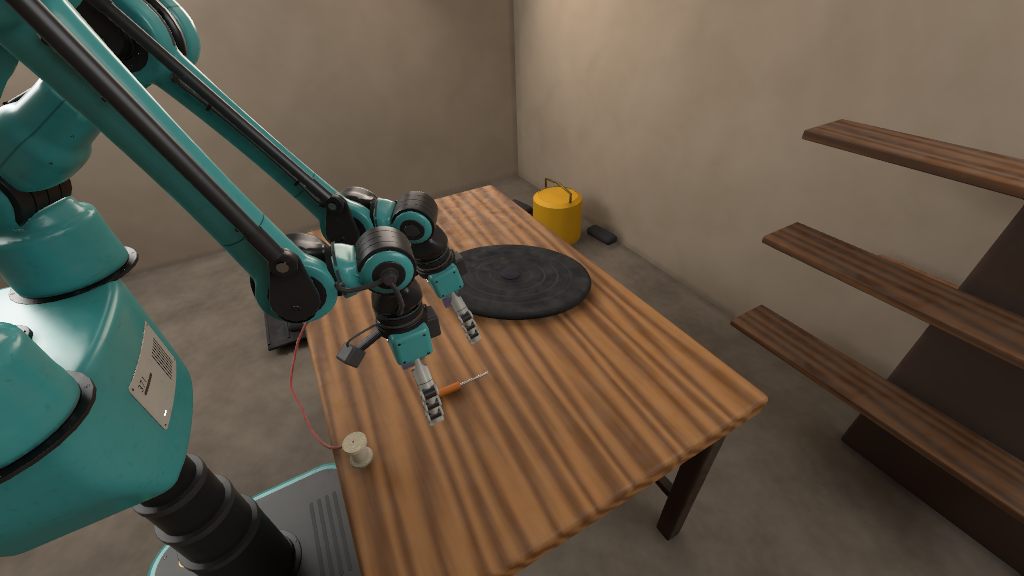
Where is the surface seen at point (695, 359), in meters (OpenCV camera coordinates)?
(0.436, 0.170, 0.985)

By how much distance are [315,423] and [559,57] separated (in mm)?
2534

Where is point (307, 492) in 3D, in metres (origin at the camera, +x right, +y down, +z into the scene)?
(-0.620, 0.620, 1.255)

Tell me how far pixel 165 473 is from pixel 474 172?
10.219ft

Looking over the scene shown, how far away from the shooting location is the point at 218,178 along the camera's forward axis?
38.1cm

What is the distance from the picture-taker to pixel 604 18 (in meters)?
2.247

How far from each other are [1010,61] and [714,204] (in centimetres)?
100.4

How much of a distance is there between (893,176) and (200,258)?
12.015ft

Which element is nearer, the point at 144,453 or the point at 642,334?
the point at 144,453

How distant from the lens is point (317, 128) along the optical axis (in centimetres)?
274.4

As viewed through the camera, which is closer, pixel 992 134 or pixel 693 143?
pixel 992 134

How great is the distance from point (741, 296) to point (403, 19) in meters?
2.618

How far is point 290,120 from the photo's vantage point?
264.7cm

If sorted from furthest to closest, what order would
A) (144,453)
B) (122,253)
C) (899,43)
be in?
(899,43), (122,253), (144,453)

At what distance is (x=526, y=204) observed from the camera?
3122mm

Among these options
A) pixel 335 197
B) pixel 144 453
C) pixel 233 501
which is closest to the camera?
pixel 335 197

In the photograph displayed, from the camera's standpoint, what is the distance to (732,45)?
5.574 ft

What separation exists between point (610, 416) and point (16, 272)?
3.368 ft

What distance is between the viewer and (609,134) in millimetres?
2508

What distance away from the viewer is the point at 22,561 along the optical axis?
135.3 cm

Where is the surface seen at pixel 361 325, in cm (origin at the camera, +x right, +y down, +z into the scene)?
(-40.9, 10.2, 112.5)

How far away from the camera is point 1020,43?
1.064 meters

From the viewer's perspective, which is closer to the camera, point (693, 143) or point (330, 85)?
point (693, 143)
